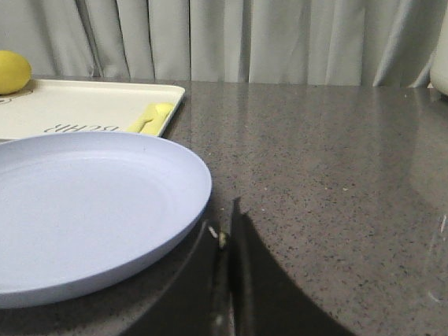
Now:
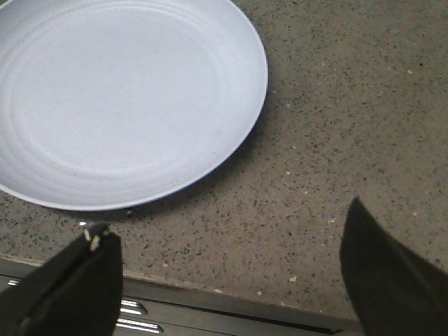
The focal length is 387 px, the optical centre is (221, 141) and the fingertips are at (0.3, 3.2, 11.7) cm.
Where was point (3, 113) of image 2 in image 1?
out of view
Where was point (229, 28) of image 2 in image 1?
[177, 164]
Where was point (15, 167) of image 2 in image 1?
out of view
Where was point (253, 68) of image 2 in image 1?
[198, 188]
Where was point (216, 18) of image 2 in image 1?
[165, 159]
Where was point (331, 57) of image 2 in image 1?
[272, 184]
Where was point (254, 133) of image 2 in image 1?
[196, 232]
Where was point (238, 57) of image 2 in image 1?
[185, 183]
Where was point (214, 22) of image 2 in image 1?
[163, 163]
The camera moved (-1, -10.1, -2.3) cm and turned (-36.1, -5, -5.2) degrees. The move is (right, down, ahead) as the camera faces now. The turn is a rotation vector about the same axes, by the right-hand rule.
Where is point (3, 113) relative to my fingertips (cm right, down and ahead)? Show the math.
In image 1: out of view, so can't triangulate
Estimated depth ≈ 28.9 cm
Right of the camera ≈ -16.1 cm
Down from the camera ≈ -2.1 cm
From the fingertips = (right, down, depth) - fingertips = (-16.1, -2.1, 28.9) - (0.3, 3.2, 11.7) = (-16.4, -5.3, 17.2) cm
Would the fingertips close on that exact spot? no
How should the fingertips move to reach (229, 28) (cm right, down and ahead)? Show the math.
In image 1: (177, 164)
Lens distortion: small
Without the rotation = (177, 164) rotated by (36.1, 5, 5.2) degrees = (218, -110)
Shift in y = -110 - 28 = -138 px
Pixels from centre = -110 - 141 = -251 px
Depth = (focal length · move down - pixels from centre · move ahead) / shift = (387 · (-10.1) - (-251) · (-2.3)) / (-138) = (-3908.7 - 577.3) / (-138) = -4486 / (-138) = 32.5 cm
Right of the camera = (x - centre x) · depth / focal length = (229 - 221) · 32.5 / 387 = 0.7 cm
Down from the camera = (y - centre y) · depth / focal length = (28 - 141) · 32.5 / 387 = -9.5 cm
From the fingertips = (right, down, depth) - fingertips = (0.7, -9.5, 32.5) - (0.3, 3.2, 11.7) = (0.4, -12.7, 20.8) cm
Would the fingertips close on that exact spot? no
